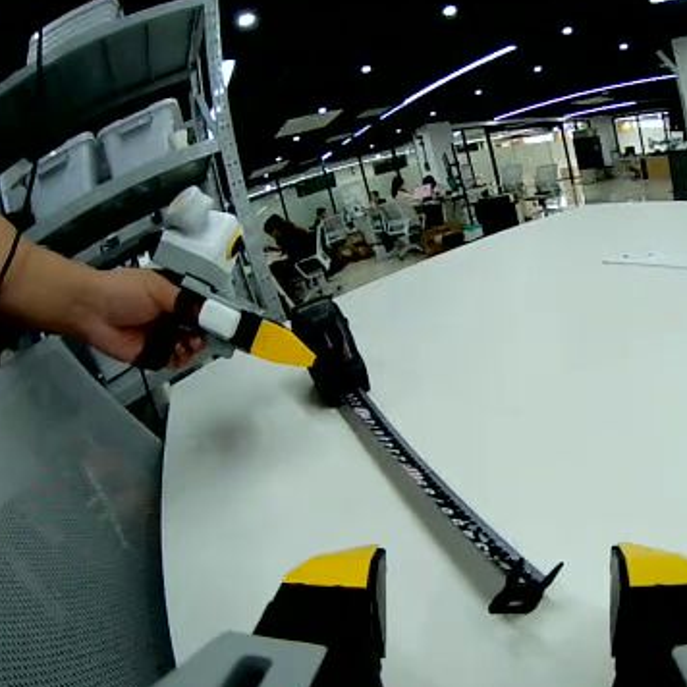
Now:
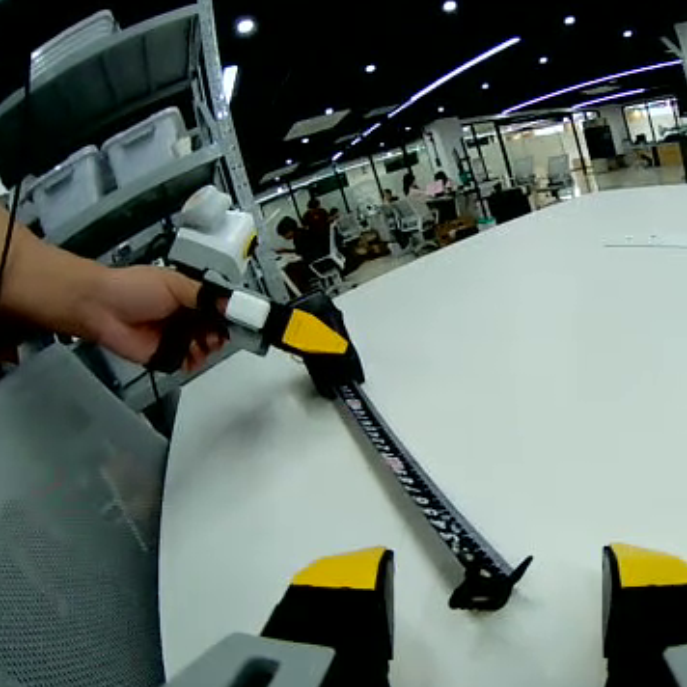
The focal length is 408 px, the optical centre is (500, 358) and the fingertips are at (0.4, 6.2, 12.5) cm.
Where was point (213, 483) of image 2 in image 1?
[212, 483]
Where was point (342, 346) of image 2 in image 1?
[347, 353]
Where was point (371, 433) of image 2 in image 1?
[384, 442]
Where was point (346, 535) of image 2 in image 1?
[348, 536]
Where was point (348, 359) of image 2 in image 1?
[354, 367]
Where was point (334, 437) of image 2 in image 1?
[340, 440]
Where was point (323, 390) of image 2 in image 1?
[327, 398]
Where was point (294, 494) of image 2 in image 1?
[304, 499]
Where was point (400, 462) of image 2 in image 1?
[418, 472]
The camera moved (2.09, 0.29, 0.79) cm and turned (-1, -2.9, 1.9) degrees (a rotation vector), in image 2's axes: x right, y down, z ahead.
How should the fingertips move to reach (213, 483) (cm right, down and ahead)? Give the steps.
Match in image 1: (212, 483)
Lens distortion: too large to triangulate
Depth ≈ 25.0 cm
Right of the camera ≈ -22.4 cm
Down from the camera ≈ 9.7 cm
From the fingertips = (right, down, depth) - fingertips = (-22.4, 9.7, 25.0) - (0.4, 6.2, 12.5) = (-22.8, 3.5, 12.5) cm
Between the fingers? no
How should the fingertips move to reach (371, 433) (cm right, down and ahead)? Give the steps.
Match in image 1: (384, 442)
Lens distortion: small
Without the rotation = (384, 442) rotated by (1, 2.9, -1.9) degrees = (409, 437)
Disparity in x = 409 - 371 = 38 px
Pixels from centre = 409 - 500 = -91 px
Depth = (focal length * move right - pixels from centre * move ahead) / disparity = (408 * 2.09 - (-91) * 0.79) / 38 = (852.72 - (-71.89)) / 38 = 924.61 / 38 = 24.3 cm
Right of the camera ≈ -8.0 cm
Down from the camera ≈ 4.7 cm
From the fingertips = (right, down, depth) - fingertips = (-8.0, 4.7, 24.3) - (0.4, 6.2, 12.5) = (-8.4, -1.5, 11.8) cm
Between the fingers? no
